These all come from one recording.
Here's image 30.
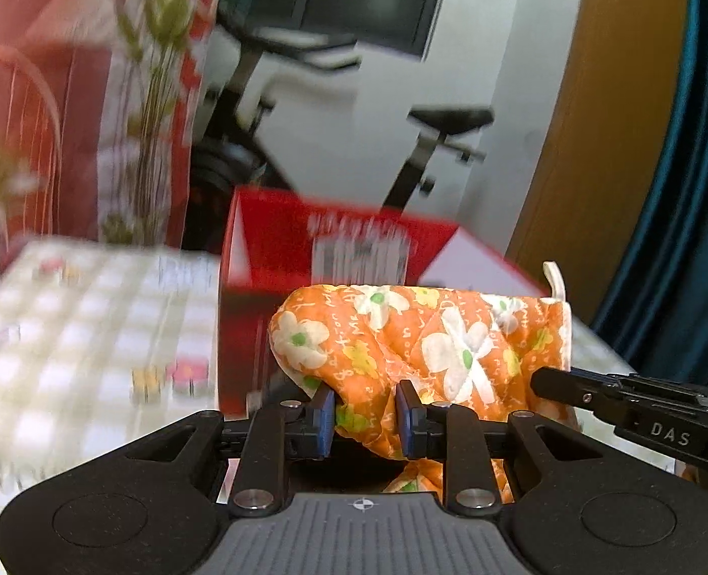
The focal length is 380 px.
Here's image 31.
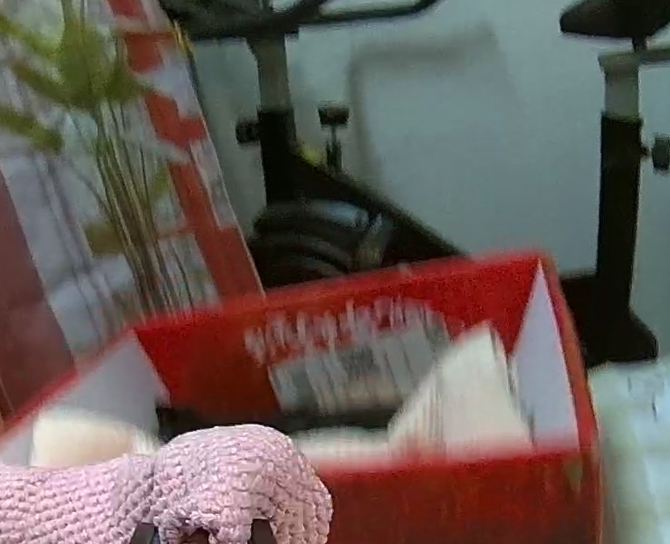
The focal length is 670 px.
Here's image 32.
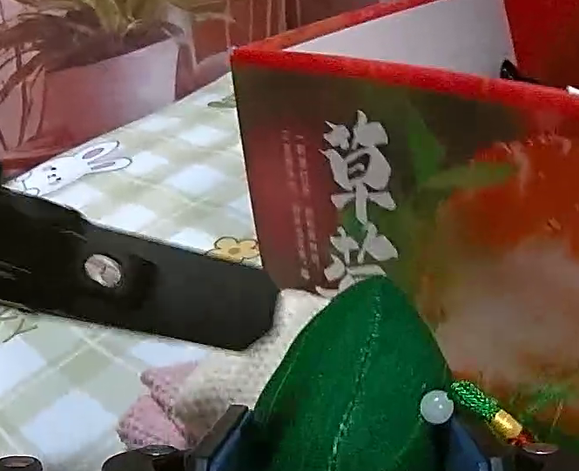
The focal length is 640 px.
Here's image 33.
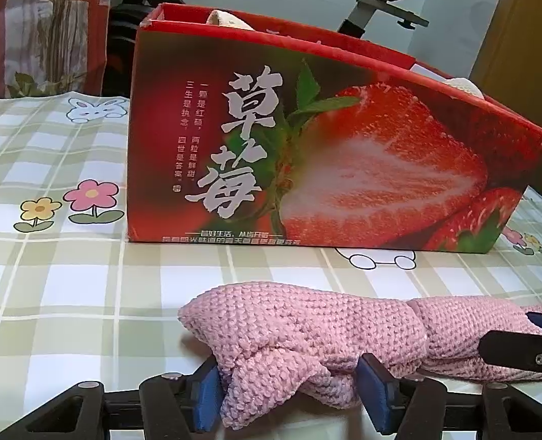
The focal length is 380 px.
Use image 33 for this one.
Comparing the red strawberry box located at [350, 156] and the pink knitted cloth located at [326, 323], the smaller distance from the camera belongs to the pink knitted cloth.
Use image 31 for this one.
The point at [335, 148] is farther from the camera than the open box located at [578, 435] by 94 centimetres.
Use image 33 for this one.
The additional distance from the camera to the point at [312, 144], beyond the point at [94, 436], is 14 centimetres.
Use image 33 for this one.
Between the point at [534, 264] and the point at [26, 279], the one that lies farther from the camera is the point at [534, 264].
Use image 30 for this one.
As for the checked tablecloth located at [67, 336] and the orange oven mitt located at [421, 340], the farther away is the checked tablecloth.
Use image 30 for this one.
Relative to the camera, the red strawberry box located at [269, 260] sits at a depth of 46 centimetres.
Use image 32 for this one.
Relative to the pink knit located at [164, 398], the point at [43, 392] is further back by 4 centimetres.
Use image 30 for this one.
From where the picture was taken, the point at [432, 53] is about 114 centimetres away.
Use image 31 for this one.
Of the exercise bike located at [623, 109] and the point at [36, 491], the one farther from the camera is the exercise bike located at [623, 109].
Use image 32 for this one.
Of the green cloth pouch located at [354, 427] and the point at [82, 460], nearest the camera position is the green cloth pouch located at [354, 427].
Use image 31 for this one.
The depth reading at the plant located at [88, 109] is 91 centimetres.
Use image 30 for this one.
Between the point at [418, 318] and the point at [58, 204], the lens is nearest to the point at [418, 318].
